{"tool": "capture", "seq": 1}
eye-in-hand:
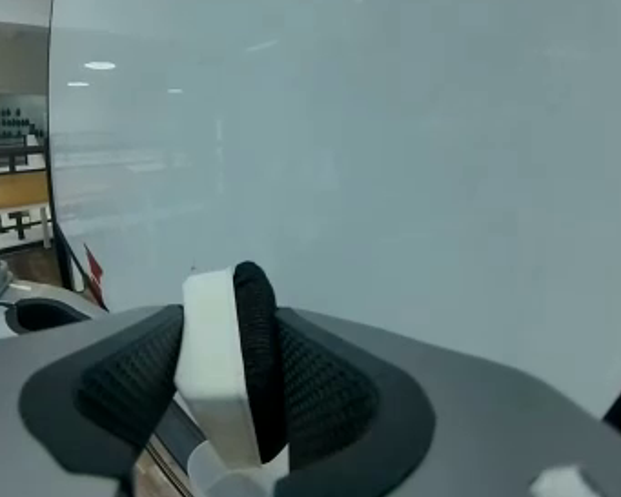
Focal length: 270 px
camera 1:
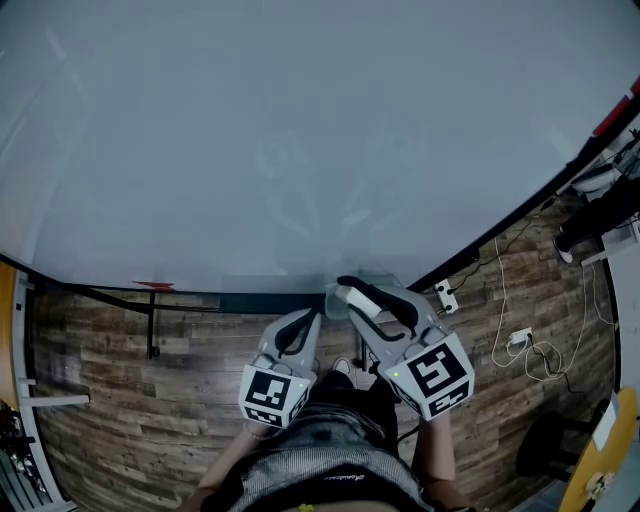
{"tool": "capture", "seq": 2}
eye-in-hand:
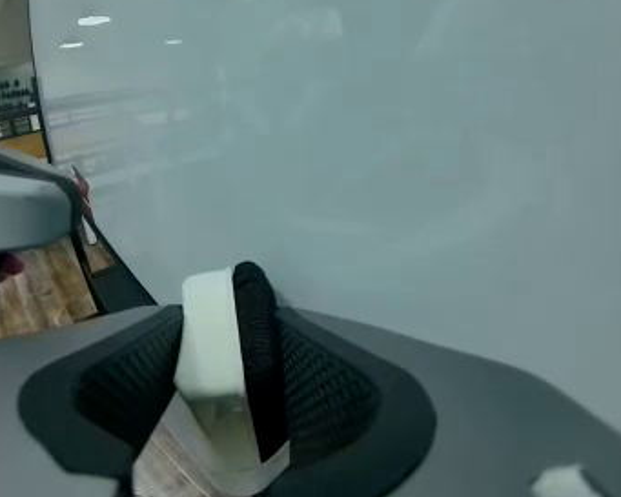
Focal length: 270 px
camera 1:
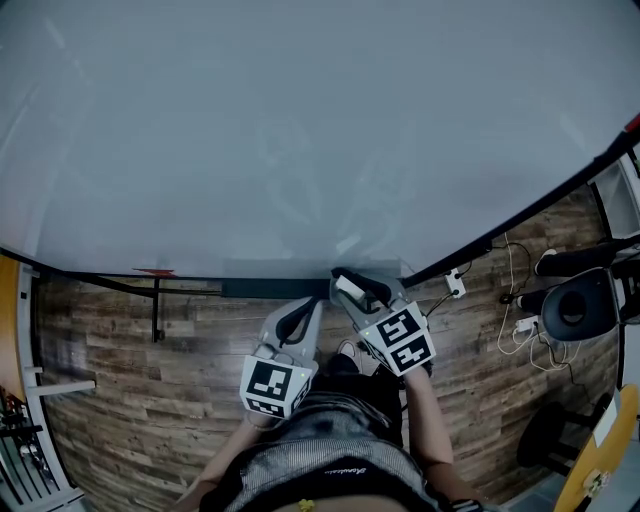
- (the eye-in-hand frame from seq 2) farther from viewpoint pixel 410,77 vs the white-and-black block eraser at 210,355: The white-and-black block eraser at 210,355.
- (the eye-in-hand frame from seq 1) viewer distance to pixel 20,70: 1960 millimeters.
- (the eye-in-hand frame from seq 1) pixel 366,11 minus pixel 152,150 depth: -133 millimeters.
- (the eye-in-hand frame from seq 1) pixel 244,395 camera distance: 98 millimeters.
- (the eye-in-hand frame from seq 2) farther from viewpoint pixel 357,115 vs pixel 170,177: Pixel 170,177.
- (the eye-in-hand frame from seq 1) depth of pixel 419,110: 103 millimeters.
